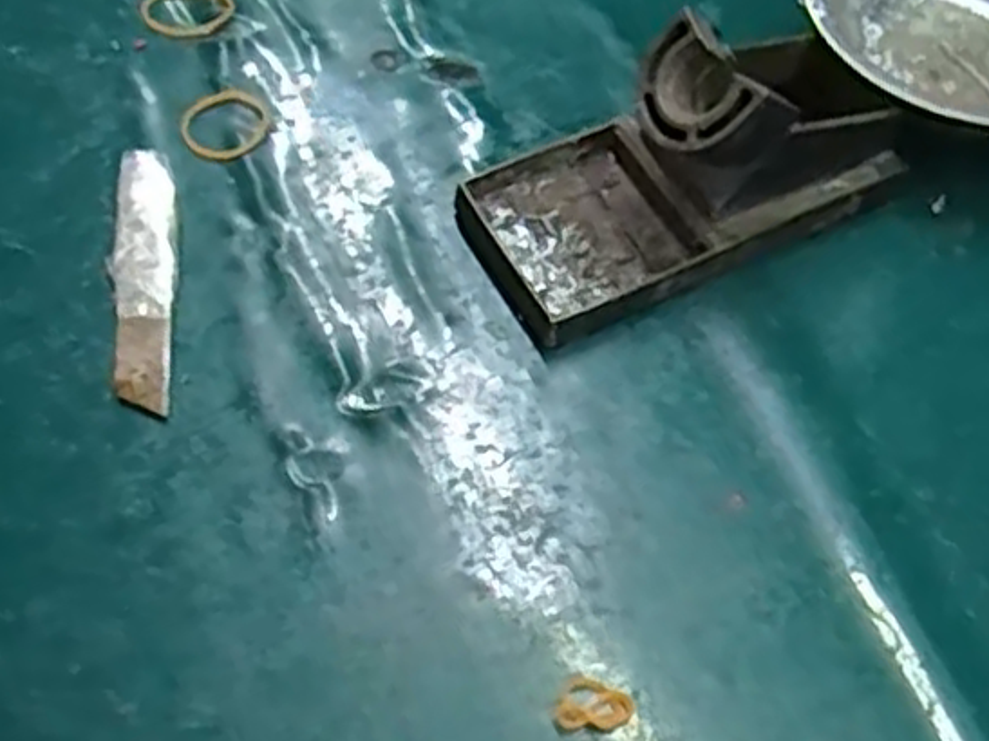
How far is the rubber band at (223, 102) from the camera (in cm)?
42.0
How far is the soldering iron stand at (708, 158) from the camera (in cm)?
37.5
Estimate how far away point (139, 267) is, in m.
0.371
